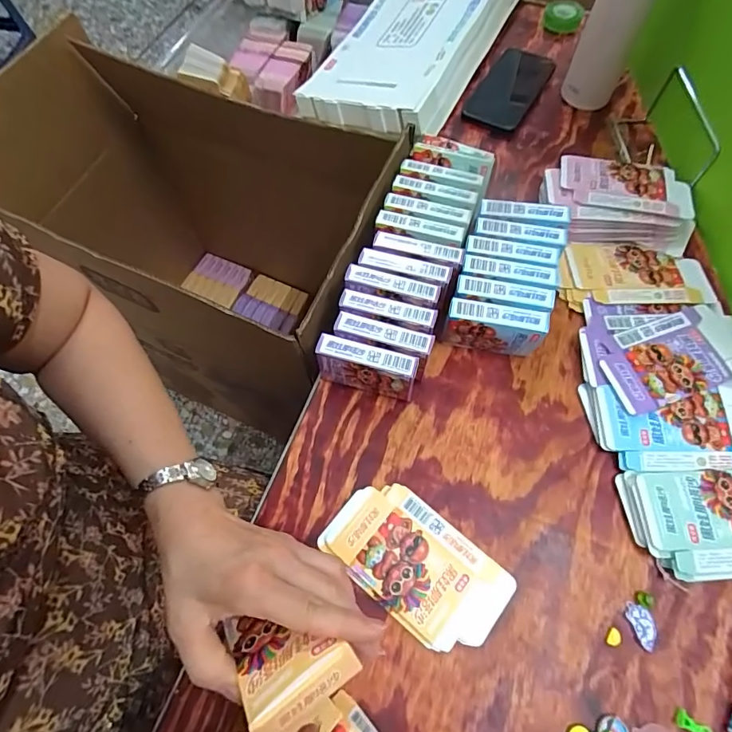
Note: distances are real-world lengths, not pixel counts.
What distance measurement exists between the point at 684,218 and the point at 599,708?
499 millimetres

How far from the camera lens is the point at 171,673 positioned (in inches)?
16.24

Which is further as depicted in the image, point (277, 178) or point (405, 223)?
point (277, 178)

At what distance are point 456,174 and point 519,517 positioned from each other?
361 millimetres

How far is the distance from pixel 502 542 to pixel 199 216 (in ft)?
3.153

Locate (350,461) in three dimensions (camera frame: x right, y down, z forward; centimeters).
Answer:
(-1.5, 9.1, 44.2)

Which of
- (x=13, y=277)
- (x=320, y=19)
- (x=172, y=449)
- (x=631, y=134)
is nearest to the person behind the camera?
(x=13, y=277)

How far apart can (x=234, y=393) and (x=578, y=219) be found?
24.66 inches

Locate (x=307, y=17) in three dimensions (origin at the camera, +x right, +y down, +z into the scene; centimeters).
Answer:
(-10.7, -63.7, 84.2)

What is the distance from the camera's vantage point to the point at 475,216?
1.585 feet

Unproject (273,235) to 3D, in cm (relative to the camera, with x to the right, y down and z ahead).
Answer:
(-20.7, -29.3, 103.4)

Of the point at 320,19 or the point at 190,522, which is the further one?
the point at 320,19

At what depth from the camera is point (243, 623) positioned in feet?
1.013

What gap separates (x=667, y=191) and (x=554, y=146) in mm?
152

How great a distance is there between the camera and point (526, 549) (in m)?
0.409

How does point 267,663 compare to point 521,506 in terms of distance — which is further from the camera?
point 521,506

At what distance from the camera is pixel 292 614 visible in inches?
10.52

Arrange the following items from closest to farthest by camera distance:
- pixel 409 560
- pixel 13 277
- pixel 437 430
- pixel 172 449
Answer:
1. pixel 13 277
2. pixel 172 449
3. pixel 409 560
4. pixel 437 430

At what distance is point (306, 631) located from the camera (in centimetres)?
26.7

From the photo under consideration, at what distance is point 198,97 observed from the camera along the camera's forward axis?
0.643 meters

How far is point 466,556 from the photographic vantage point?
403 mm

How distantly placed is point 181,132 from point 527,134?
59.3cm

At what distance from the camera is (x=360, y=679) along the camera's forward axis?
14.53 inches
